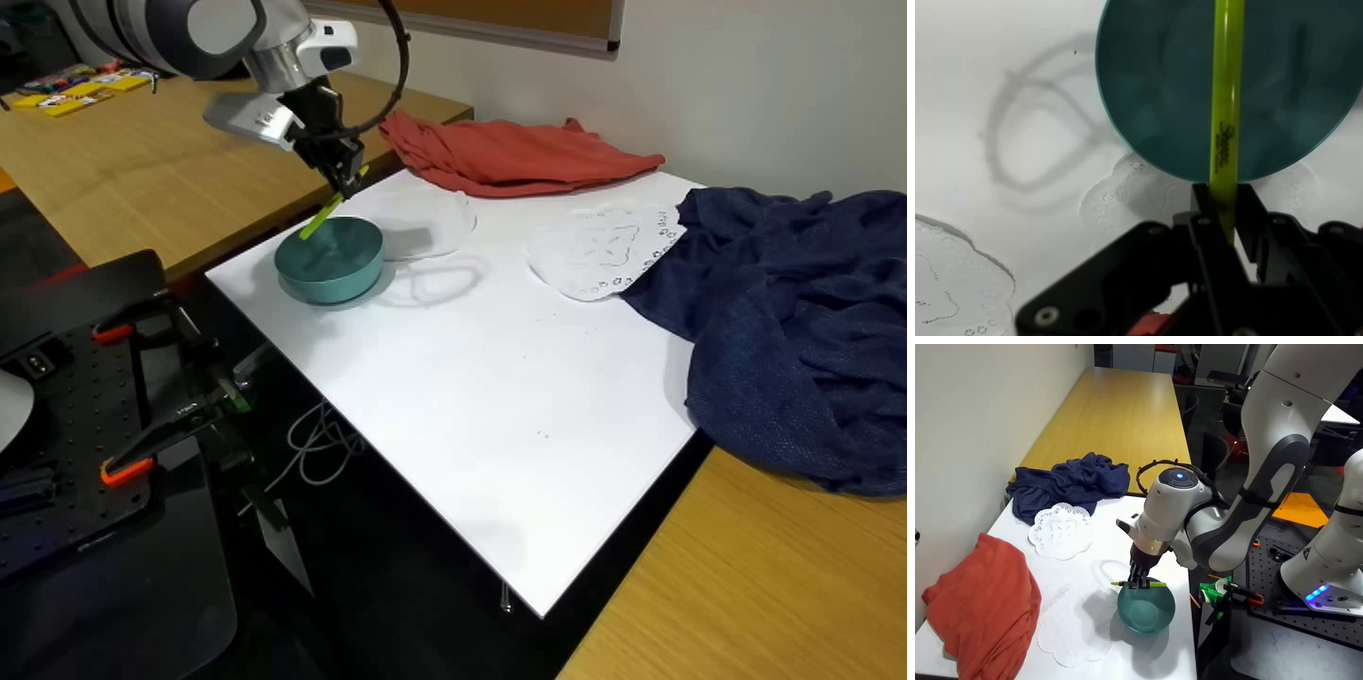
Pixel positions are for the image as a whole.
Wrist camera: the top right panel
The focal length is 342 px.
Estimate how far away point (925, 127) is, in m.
0.295
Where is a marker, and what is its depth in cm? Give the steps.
Location: (1227, 98)
Opposite edges: (1211, 121), (1238, 122)
Size in the image = √((1238 - 1211)² + (122 - 121)²) = 27 px
Real size ≈ 1.2 cm
Distance from the camera = focal length × real size / size in the image = 342 × 1.2 / 27 = 15.2 cm
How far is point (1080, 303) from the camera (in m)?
0.087
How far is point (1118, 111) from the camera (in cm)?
23.9
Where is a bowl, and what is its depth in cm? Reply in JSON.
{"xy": [1160, 93], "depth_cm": 28.6}
